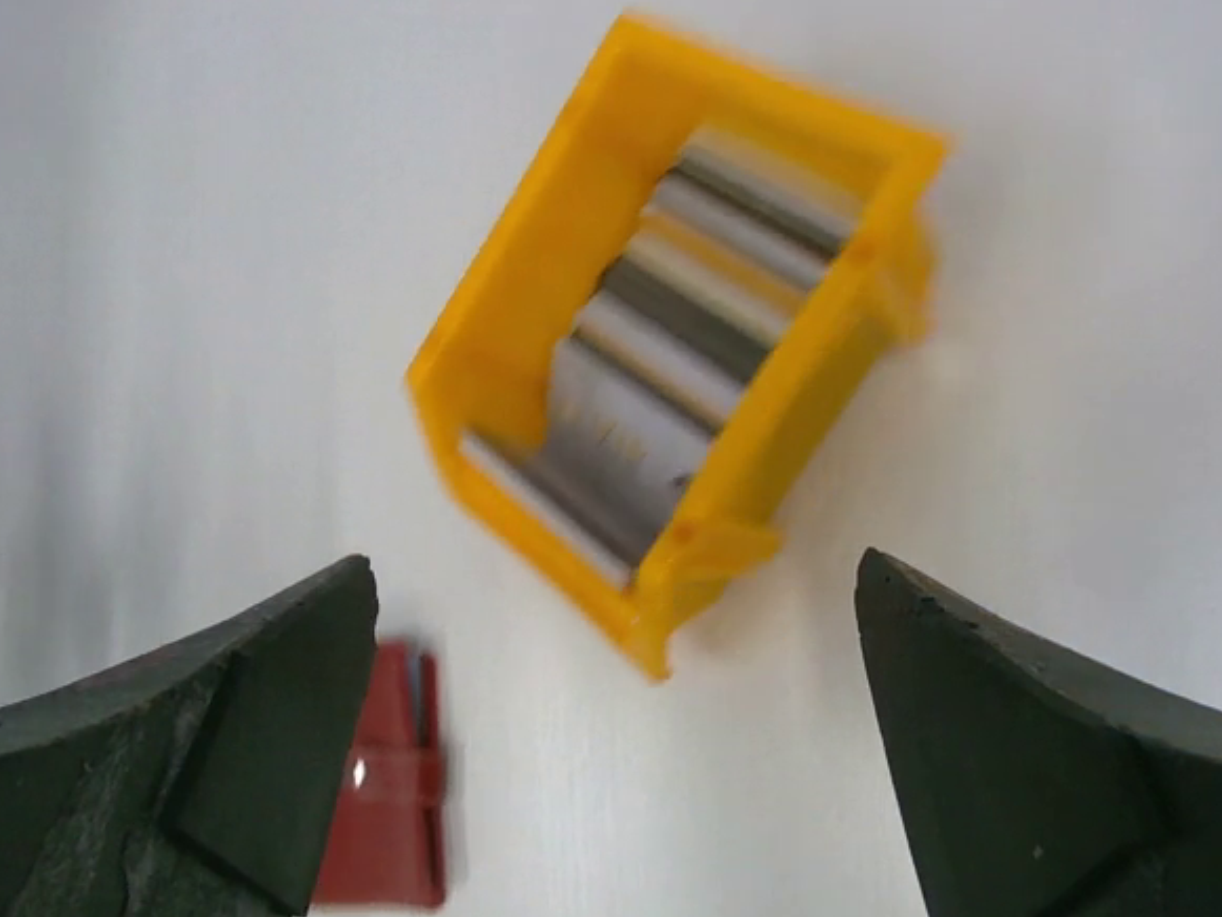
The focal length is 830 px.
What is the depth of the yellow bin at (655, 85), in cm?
24.5
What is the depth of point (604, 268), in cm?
29.5
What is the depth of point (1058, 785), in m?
0.08
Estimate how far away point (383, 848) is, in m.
0.32
